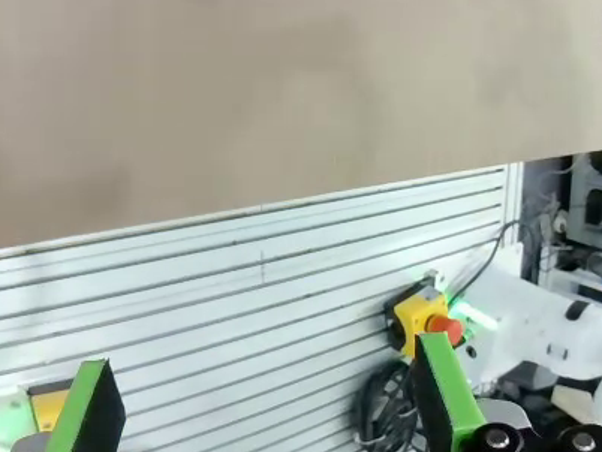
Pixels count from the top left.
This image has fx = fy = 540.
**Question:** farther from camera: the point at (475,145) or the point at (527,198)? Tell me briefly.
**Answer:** The point at (527,198) is deeper.

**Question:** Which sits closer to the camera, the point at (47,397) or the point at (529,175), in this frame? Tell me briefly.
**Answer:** That would be the point at (47,397).

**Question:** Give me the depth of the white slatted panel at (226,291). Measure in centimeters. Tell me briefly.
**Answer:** It's 62 cm away.

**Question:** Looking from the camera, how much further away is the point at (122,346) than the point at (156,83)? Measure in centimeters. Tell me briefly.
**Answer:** Roughly 18 cm.

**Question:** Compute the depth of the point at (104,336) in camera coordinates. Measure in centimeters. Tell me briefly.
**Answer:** About 54 cm from the camera.

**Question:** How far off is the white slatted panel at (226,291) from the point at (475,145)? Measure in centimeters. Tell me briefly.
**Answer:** Around 33 cm, point to point.

